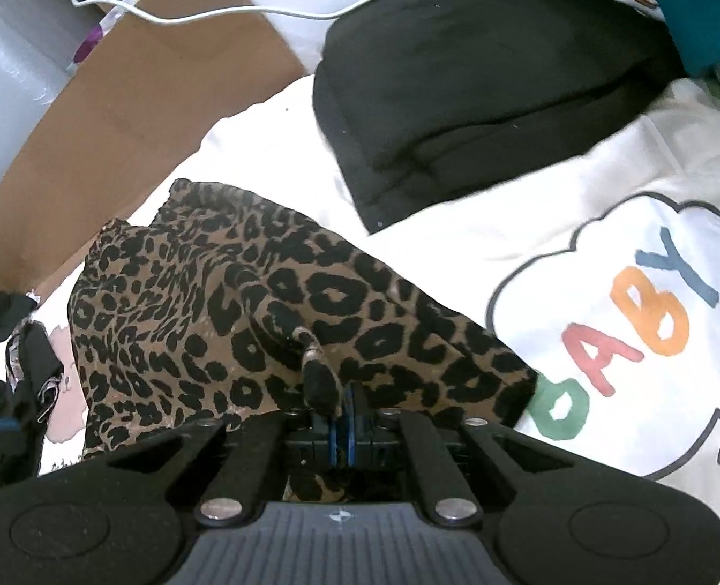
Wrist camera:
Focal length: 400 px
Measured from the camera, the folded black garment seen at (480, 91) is 0.23 metres away.
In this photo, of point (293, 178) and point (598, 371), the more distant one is point (293, 178).
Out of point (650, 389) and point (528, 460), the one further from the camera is point (650, 389).
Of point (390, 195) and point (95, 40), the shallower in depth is point (390, 195).
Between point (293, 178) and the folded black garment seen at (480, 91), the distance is 0.17 metres.
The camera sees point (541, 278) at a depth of 0.19 metres.
